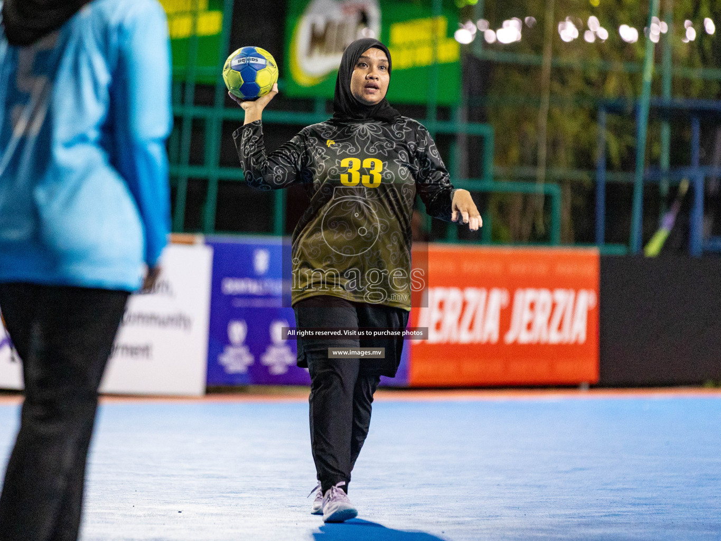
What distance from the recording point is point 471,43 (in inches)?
1034

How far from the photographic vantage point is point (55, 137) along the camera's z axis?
5100 millimetres

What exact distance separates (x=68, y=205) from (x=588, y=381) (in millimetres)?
17819

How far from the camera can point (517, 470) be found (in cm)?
1131

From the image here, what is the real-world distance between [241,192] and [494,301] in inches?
180

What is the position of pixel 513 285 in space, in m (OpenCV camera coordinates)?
(1.60, 0.16, 21.77)

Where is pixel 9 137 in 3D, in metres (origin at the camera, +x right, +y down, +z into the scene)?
(-0.89, -0.34, 5.29)

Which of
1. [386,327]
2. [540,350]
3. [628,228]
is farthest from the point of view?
[628,228]

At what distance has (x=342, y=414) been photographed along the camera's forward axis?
837 centimetres

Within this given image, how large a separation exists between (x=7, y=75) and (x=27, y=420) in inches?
35.3

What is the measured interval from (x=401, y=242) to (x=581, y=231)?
60.8 ft

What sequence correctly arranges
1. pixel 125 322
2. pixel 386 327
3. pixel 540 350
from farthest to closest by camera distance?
pixel 540 350, pixel 125 322, pixel 386 327

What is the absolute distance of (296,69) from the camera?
2492cm

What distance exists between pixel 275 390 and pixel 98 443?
29.2 feet

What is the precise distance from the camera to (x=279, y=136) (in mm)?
24576

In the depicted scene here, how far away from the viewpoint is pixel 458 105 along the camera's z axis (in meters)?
25.8

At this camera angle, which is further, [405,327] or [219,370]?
[219,370]

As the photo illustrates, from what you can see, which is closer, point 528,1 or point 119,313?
point 119,313

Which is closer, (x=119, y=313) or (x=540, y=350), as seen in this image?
(x=119, y=313)

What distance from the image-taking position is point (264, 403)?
1897 cm

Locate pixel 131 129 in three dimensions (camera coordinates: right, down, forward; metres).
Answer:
(-0.57, -0.35, 5.17)

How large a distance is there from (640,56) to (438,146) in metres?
4.20

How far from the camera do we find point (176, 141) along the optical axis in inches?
976
